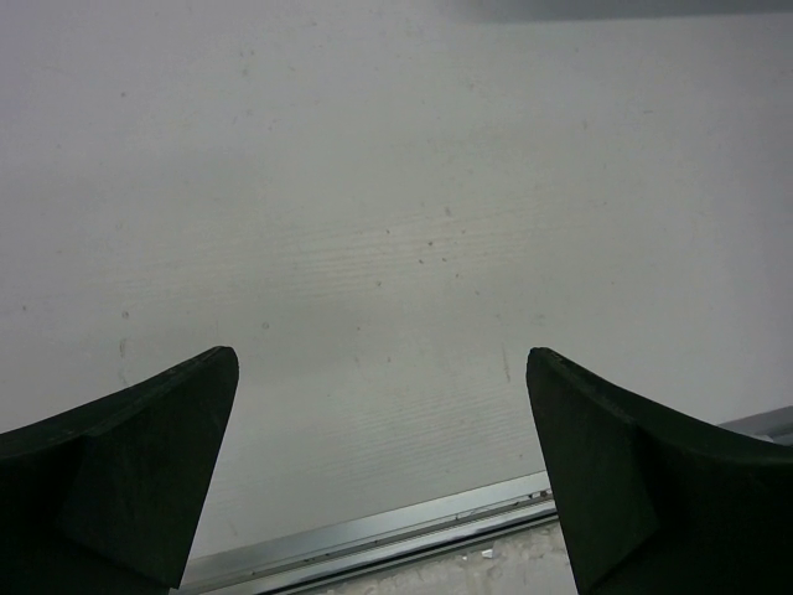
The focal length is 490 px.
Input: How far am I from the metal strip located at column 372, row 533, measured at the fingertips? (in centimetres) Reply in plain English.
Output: From the fingertips, the distance to the metal strip located at column 372, row 533 comes to 24.1cm.
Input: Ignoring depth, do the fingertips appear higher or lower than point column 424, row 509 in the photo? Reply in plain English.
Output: In the photo, the fingertips appear higher than point column 424, row 509.
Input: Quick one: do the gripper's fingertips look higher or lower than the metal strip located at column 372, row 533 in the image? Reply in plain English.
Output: In the image, the gripper's fingertips appear higher than the metal strip located at column 372, row 533.
